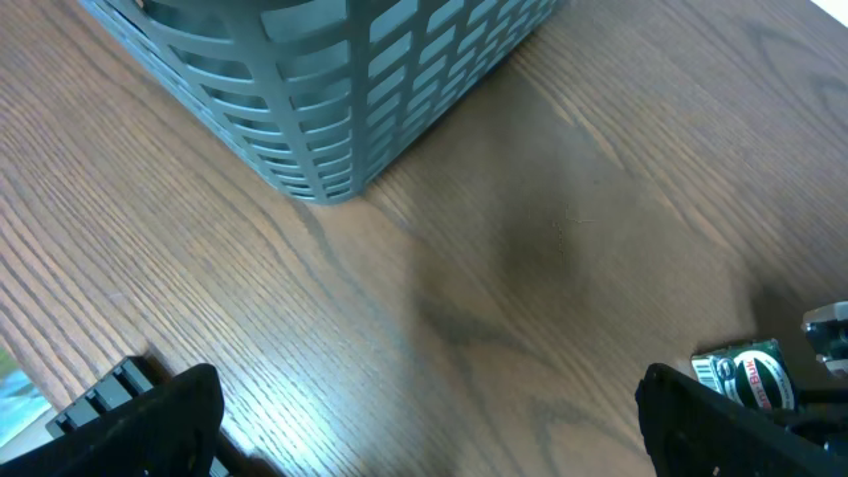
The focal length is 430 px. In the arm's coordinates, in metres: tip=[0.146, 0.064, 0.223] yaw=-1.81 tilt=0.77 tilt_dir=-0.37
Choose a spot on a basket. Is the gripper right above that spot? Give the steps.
Basket: pixel (316, 80)
Going straight down, the gripper lands at: (383, 380)
Gap right in the image ~ -0.037 m
Gap up in the image ~ 0.106 m
Image right, in the arm's axes = (cos(yaw), sin(yaw)) = (cos(-1.81), sin(-1.81)) = (-0.237, -0.972)
Image up, in the arm's axes = (-sin(yaw), cos(yaw)) = (0.972, -0.237)
Move = gap right * image right + gap up * image up = -0.037 * (-0.237, -0.972) + 0.106 * (0.972, -0.237) = (0.112, 0.011) m
Target = tip + move = (0.146, 0.064) + (0.112, 0.011) = (0.258, 0.075) m
Length of the move = sqrt(0.112**2 + 0.011**2) = 0.113 m
Lined up (within 0.02 m)? 0.113 >= 0.02, so no
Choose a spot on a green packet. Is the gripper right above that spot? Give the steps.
Green packet: pixel (740, 371)
Going straight down, the gripper lands at: (383, 380)
Gap right in the image ~ 0.270 m
Gap up in the image ~ 0.008 m
Image right, in the arm's axes = (cos(yaw), sin(yaw)) = (cos(-1.81), sin(-1.81)) = (-0.237, -0.972)
Image up, in the arm's axes = (-sin(yaw), cos(yaw)) = (0.972, -0.237)
Move = gap right * image right + gap up * image up = 0.270 * (-0.237, -0.972) + 0.008 * (0.972, -0.237) = (-0.056, -0.264) m
Target = tip + move = (0.146, 0.064) + (-0.056, -0.264) = (0.090, -0.200) m
Length of the move = sqrt((-0.056)**2 + (-0.264)**2) = 0.270 m
Lined up (within 0.02 m)? 0.270 >= 0.02, so no
